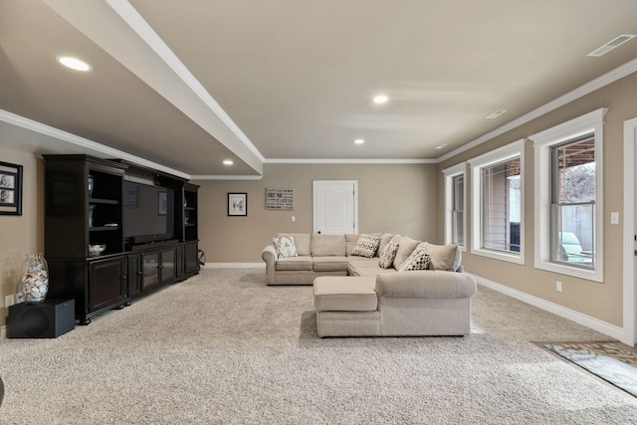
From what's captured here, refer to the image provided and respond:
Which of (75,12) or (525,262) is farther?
(525,262)

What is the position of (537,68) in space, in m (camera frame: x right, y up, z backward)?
(1.96, 1.29, -2.77)

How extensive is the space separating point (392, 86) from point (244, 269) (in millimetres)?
5112

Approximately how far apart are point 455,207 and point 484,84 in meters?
3.88

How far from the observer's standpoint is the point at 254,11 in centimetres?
198

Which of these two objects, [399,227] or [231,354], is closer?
[231,354]

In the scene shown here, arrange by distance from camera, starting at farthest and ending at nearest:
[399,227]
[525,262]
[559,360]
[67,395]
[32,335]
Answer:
[399,227] > [525,262] > [32,335] > [559,360] > [67,395]

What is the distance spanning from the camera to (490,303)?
407 cm

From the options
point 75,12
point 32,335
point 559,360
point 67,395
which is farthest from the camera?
point 32,335

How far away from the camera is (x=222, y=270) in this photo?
671cm

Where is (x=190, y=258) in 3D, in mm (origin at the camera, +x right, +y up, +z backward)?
(-2455, -879, -5965)

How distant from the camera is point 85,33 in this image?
1649 mm

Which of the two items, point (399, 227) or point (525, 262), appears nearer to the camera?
point (525, 262)

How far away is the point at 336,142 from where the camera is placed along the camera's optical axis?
18.1 feet

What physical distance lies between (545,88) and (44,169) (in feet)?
17.7

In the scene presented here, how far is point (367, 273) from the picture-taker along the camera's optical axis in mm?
4066

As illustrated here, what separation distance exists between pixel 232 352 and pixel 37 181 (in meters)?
2.83

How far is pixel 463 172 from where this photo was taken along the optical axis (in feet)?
19.5

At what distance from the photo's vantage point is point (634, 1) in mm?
1927

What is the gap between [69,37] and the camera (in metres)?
1.69

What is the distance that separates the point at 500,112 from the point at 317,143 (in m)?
2.84

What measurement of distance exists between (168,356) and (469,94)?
3826mm

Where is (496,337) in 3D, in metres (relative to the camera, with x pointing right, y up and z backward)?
(1.65, -1.17, -2.89)
